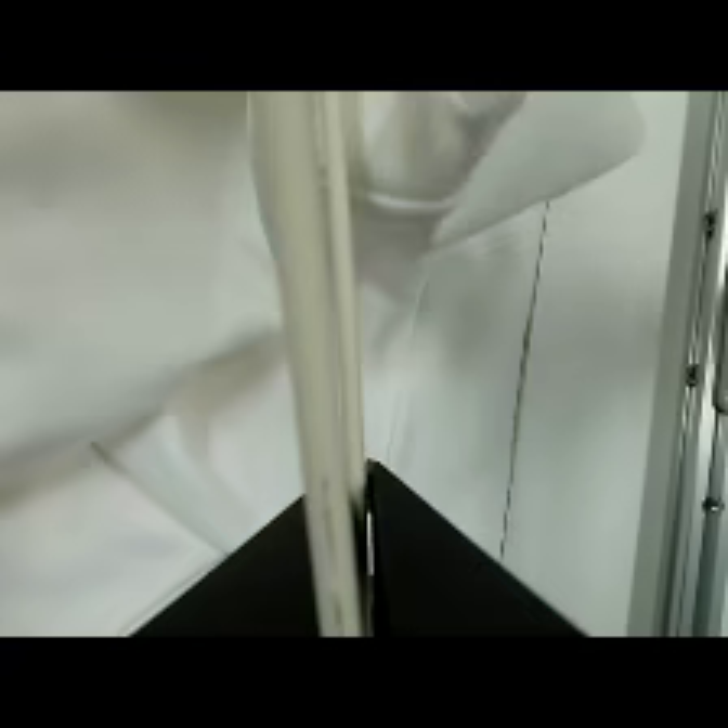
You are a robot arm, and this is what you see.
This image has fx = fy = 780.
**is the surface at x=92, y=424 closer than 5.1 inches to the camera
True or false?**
false

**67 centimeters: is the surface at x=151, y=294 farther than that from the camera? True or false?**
false

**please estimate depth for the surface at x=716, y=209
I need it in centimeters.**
Its depth is about 34.5 centimeters.

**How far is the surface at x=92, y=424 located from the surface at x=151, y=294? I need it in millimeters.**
55 millimeters

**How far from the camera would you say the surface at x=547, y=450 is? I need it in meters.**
Roughly 0.335 meters from the viewpoint.

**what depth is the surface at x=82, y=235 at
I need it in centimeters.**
30.1 centimeters, roughly.

